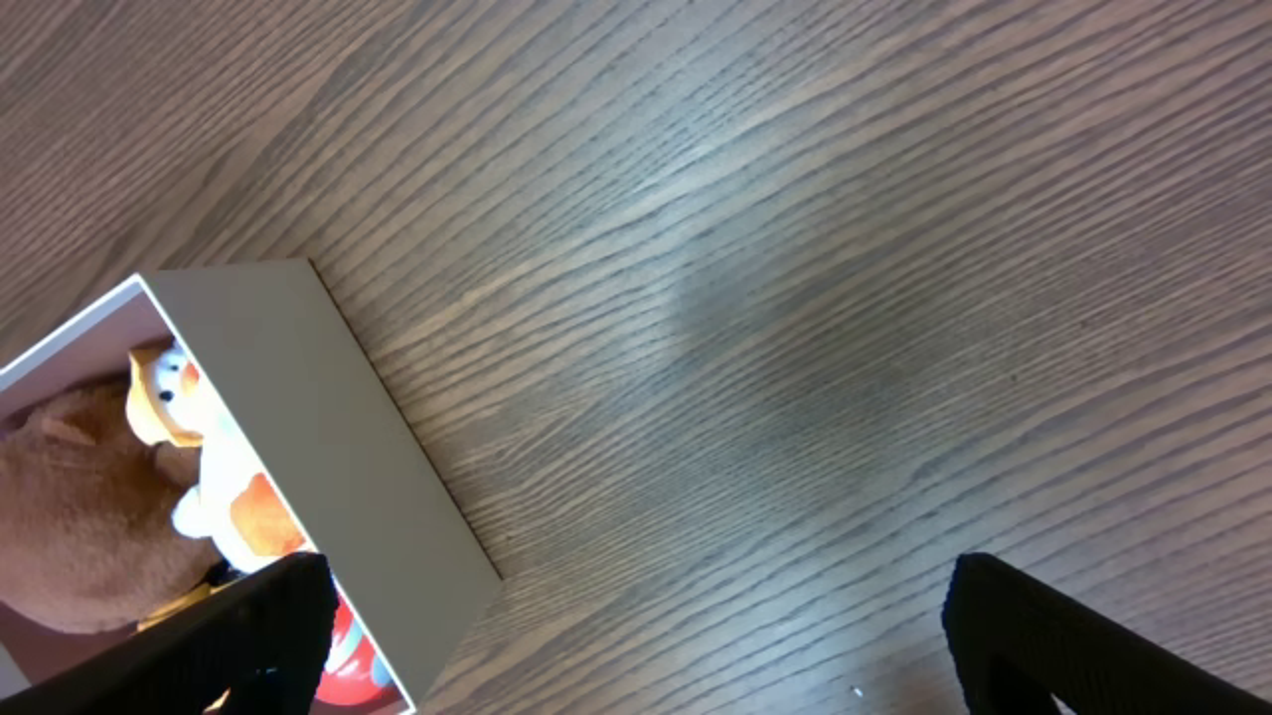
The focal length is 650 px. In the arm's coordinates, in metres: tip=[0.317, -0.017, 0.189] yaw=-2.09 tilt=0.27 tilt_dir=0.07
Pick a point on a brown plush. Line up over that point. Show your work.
Brown plush: pixel (100, 563)
Going straight down, the gripper lands at: (701, 342)
Offset right in the image ~ -0.258 m
Offset up in the image ~ -0.096 m
Image right, in the arm's axes = (cos(yaw), sin(yaw)) = (cos(-2.09), sin(-2.09)) = (-0.496, -0.868)
Image up, in the arm's axes = (-sin(yaw), cos(yaw)) = (0.868, -0.496)
Move = offset right * image right + offset up * image up = -0.258 * (-0.496, -0.868) + (-0.096) * (0.868, -0.496) = (0.045, 0.272) m
New position = tip + move = (0.317, -0.017) + (0.045, 0.272) = (0.362, 0.255) m
Length of the move = sqrt(0.045**2 + 0.272**2) = 0.276 m
Lined up to begin with (within 0.02 m)? 0.276 >= 0.02, so no
